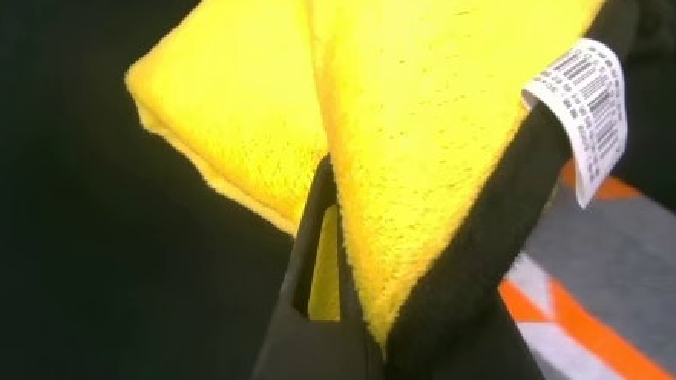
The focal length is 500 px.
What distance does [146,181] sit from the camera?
0.274 metres

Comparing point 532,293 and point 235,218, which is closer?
point 532,293

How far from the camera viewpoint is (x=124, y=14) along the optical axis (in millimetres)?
281

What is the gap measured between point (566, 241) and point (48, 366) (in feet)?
0.914

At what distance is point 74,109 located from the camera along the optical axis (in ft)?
0.907

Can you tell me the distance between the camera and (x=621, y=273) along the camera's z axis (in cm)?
24.5

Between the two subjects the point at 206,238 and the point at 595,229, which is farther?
the point at 206,238

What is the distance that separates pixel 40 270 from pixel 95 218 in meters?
0.041

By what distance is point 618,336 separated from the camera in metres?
0.240

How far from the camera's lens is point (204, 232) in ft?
0.892

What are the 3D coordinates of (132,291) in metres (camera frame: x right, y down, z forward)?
(-0.112, 0.056, 0.269)

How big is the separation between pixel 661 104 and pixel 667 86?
12mm

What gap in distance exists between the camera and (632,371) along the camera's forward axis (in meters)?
0.237

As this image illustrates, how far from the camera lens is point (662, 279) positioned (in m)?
0.249

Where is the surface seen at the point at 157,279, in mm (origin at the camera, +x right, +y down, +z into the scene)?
(-99, 49, 270)

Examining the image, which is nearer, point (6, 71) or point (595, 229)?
point (595, 229)

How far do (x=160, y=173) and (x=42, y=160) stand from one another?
0.221 feet

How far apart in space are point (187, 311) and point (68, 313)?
66 mm

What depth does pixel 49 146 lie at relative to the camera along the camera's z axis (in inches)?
10.83

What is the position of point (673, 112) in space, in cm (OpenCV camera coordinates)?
(18.7, -4.3, 27.8)

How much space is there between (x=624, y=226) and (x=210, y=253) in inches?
8.50
